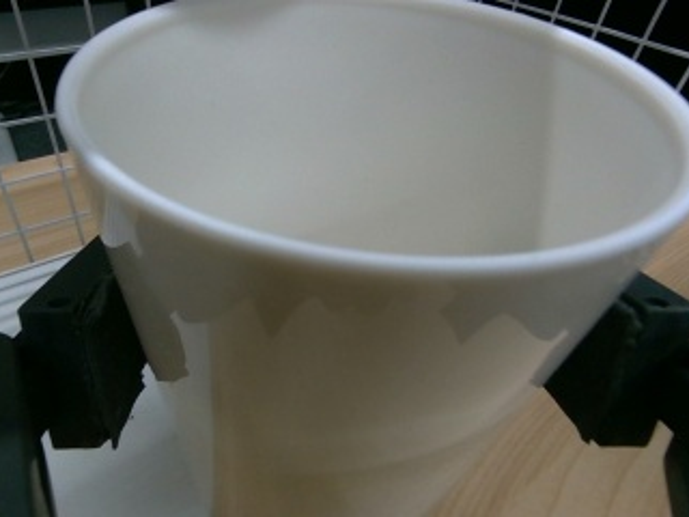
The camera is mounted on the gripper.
**Question:** How far back from the lens is the surface at (509, 436)?
Options: 12 centimeters | 20 centimeters
**Answer:** 20 centimeters

**Question:** Estimate how far from the lens the surface at (563, 425) is.
Options: 35 centimeters | 21 centimeters | 61 centimeters
**Answer:** 21 centimeters

**Question:** i need the depth for the surface at (166, 436)
Options: 16 centimeters | 32 centimeters
**Answer:** 16 centimeters

